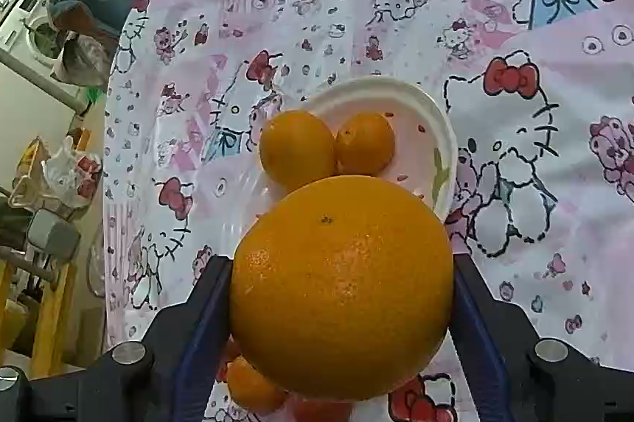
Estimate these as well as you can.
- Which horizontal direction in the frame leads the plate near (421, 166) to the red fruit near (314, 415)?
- left
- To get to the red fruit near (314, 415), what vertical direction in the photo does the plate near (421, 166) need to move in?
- down
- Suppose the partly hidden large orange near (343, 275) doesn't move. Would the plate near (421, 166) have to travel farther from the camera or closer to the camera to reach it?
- closer
